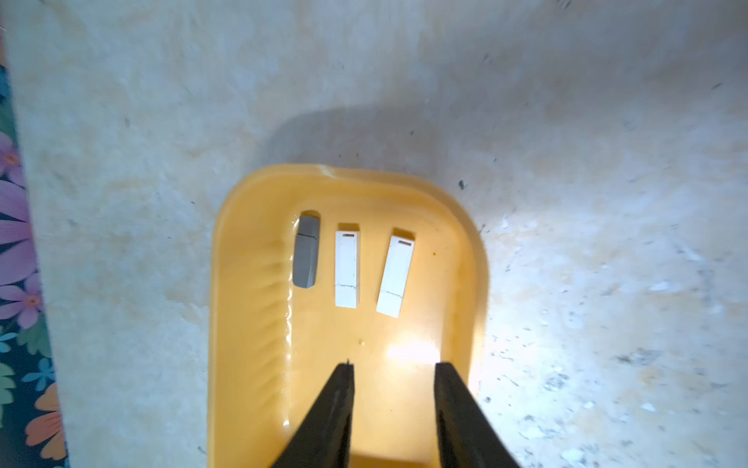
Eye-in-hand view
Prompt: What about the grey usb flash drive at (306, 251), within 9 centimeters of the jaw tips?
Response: no

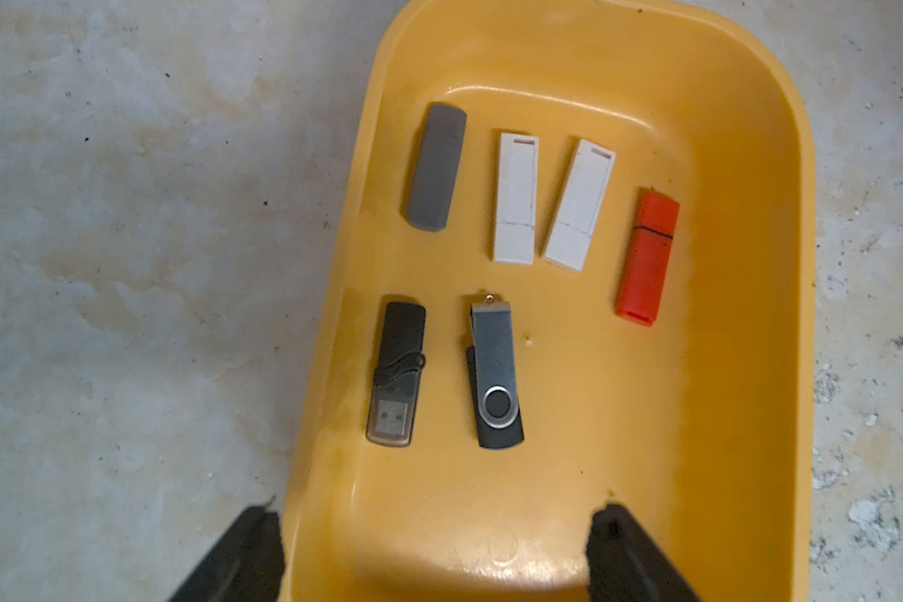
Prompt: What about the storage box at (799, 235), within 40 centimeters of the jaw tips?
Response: yes

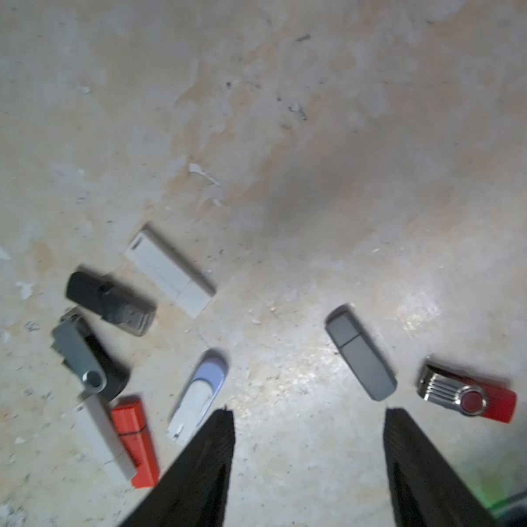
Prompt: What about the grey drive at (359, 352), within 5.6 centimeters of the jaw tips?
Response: no

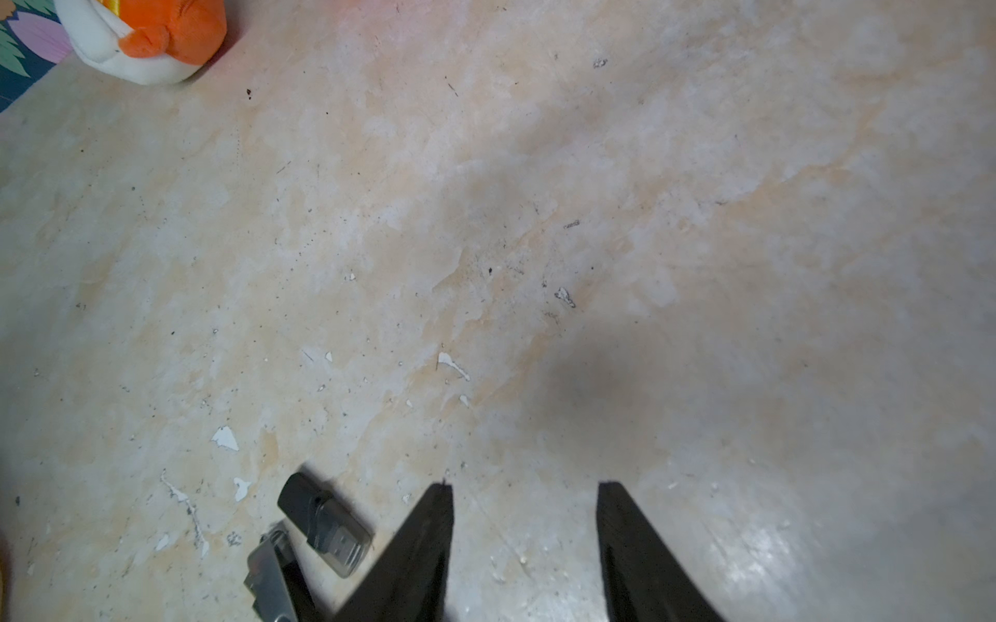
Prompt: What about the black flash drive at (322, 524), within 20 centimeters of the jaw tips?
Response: yes

